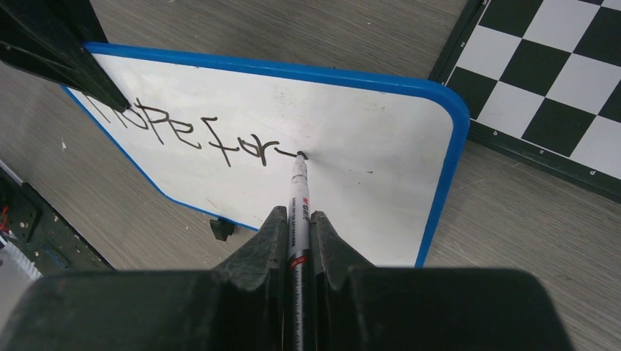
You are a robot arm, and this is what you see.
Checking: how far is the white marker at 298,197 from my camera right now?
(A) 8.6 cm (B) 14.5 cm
(B) 14.5 cm
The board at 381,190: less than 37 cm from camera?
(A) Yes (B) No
(A) Yes
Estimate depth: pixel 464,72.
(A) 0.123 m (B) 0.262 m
(B) 0.262 m
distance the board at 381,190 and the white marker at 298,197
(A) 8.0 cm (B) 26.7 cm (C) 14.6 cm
(A) 8.0 cm
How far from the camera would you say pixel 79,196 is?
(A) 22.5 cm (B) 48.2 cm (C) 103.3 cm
(B) 48.2 cm
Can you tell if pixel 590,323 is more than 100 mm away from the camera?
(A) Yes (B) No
(A) Yes
